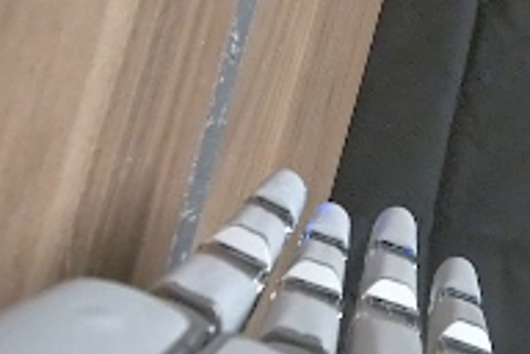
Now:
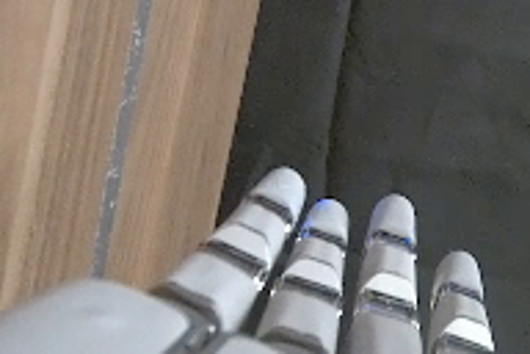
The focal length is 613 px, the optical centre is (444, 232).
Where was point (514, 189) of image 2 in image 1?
out of view
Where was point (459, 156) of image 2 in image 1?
out of view
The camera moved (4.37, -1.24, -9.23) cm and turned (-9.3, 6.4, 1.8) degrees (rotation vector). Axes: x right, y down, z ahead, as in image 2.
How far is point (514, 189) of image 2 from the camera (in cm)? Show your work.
Match in image 1: out of view, so can't triangulate
Estimated depth ≈ 61.8 cm
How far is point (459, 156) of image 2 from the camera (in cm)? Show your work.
Match in image 1: out of view, so can't triangulate
Estimated depth ≈ 60.5 cm
